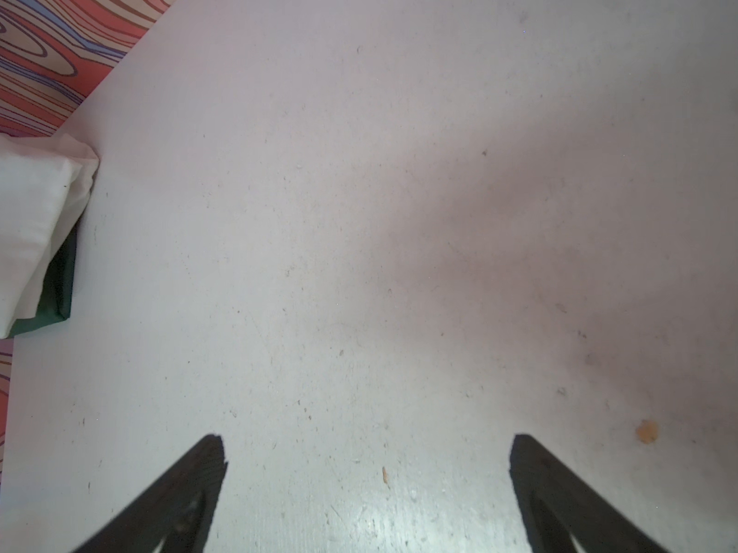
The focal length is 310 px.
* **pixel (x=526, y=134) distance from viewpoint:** 13.9 centimeters
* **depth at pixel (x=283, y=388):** 19.7 centimeters
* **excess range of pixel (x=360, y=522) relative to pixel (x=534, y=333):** 3.2 centimeters
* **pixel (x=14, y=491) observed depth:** 44.0 centimeters
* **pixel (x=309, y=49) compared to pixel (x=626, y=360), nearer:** pixel (x=626, y=360)
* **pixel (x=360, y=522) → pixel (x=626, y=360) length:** 14.3 centimeters
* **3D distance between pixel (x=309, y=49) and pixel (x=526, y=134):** 16.3 centimeters
